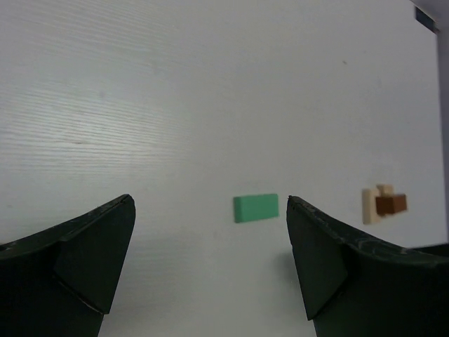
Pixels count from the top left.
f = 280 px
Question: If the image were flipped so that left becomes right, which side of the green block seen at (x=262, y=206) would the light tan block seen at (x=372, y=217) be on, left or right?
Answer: left

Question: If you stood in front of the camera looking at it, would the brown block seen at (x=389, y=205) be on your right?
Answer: no

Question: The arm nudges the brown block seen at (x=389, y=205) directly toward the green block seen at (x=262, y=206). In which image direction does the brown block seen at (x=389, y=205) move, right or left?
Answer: left

